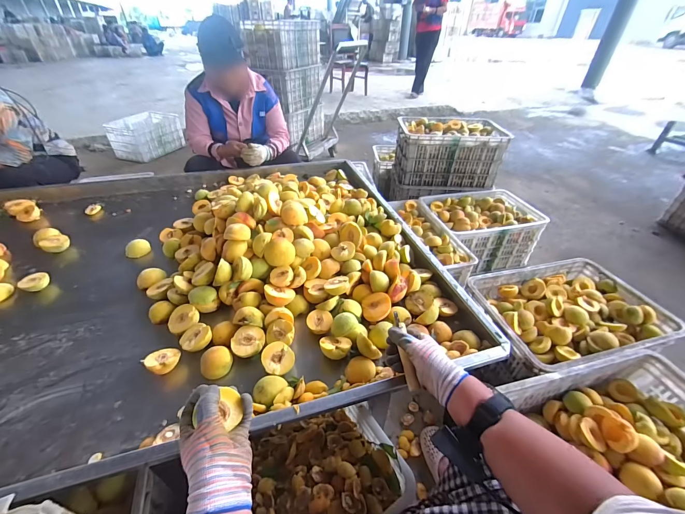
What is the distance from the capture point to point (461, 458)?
380 mm

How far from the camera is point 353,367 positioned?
57.7 centimetres

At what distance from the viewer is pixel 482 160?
59.47 inches

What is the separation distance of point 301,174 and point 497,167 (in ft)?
3.303

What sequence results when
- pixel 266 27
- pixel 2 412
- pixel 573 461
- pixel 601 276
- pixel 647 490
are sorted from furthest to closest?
pixel 266 27
pixel 601 276
pixel 647 490
pixel 2 412
pixel 573 461

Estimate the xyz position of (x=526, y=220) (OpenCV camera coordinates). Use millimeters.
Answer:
(854, -167, 1368)

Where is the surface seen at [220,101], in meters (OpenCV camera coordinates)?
(-0.552, -0.701, 1.330)

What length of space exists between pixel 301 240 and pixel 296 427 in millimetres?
468

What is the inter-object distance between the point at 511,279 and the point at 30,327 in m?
1.388

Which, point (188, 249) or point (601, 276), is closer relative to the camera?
point (188, 249)

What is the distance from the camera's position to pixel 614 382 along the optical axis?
0.828 metres

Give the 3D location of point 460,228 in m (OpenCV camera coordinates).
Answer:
(0.534, -0.130, 1.333)

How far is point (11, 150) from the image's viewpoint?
1248 millimetres

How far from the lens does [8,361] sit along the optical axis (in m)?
0.616

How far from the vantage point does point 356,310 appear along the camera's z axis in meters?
0.693

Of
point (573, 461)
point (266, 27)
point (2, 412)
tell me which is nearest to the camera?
point (573, 461)

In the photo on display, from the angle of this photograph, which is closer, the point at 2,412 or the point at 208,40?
the point at 2,412

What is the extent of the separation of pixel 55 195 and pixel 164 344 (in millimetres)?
1000

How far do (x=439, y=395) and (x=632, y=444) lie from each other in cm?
56.5

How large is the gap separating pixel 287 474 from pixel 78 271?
0.806 meters

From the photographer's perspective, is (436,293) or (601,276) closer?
(436,293)

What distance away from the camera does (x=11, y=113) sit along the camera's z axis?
1.271m

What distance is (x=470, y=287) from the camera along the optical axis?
999mm
